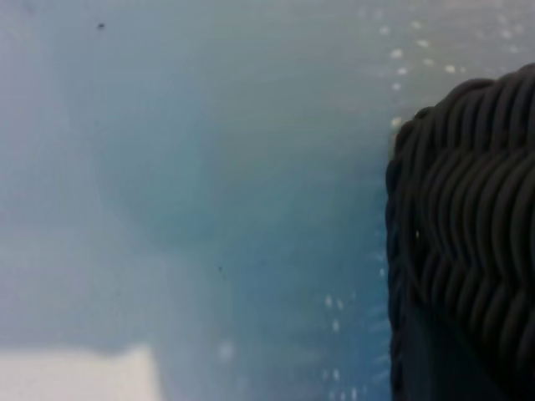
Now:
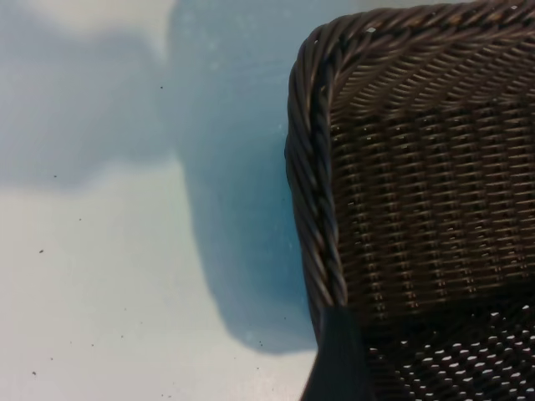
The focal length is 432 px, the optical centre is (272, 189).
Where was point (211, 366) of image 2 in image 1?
out of view
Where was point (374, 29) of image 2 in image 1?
moved
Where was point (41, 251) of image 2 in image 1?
out of view
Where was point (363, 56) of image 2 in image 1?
moved
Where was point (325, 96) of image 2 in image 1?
moved
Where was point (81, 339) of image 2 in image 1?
out of view
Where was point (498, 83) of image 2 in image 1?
out of view
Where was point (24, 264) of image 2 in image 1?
out of view
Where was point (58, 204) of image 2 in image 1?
out of view
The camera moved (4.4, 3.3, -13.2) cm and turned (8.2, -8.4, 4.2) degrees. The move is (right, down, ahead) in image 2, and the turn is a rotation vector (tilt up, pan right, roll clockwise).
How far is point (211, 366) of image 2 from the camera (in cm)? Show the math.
Match in image 1: out of view, so can't triangulate
Estimated depth ≈ 15.4 cm
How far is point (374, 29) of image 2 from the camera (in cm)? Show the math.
Match in image 1: it moved, so can't triangulate
Estimated depth ≈ 11.0 cm
